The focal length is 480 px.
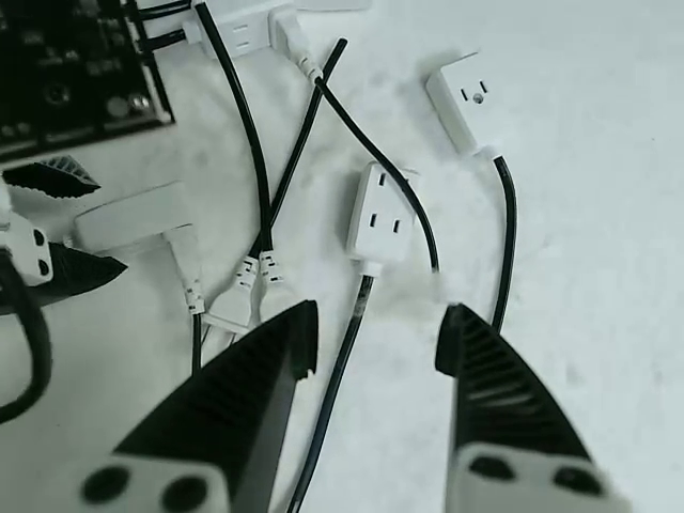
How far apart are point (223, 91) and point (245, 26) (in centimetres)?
3.5

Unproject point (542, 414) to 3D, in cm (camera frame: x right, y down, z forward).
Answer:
(3.8, 3.1, 9.1)

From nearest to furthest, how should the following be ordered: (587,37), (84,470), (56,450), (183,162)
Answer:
1. (84,470)
2. (56,450)
3. (183,162)
4. (587,37)

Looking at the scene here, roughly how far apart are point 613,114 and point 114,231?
0.284m

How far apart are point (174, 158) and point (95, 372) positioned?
110 millimetres

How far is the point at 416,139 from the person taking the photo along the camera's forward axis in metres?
0.271

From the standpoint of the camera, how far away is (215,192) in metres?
0.250

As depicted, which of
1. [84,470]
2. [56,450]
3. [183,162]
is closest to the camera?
[84,470]

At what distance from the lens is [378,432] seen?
0.783 feet

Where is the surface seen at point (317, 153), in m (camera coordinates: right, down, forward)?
(-0.010, -0.052, 0.262)

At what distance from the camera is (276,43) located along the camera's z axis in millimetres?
258

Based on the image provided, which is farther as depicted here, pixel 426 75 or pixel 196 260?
pixel 426 75

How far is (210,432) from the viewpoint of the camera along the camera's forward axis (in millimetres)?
87

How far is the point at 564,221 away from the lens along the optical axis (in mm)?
274

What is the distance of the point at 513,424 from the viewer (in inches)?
3.44

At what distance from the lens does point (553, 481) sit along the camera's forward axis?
74 mm

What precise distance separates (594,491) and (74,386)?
22.0 centimetres

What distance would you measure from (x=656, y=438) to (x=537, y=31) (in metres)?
0.240

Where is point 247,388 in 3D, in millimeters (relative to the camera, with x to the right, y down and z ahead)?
(-18, 29, 100)

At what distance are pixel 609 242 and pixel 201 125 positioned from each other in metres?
0.235

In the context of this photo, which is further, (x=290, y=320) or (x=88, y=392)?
(x=88, y=392)

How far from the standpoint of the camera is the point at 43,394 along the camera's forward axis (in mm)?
221

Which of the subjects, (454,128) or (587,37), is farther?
(587,37)
